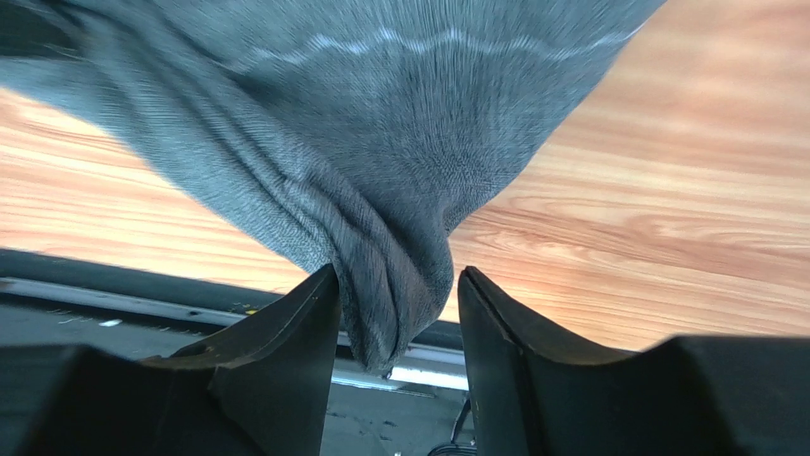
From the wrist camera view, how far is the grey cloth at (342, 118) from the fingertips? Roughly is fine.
About 0.06 m
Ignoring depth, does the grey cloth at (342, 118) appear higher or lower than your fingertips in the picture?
Higher
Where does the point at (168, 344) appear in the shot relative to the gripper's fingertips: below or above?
Below
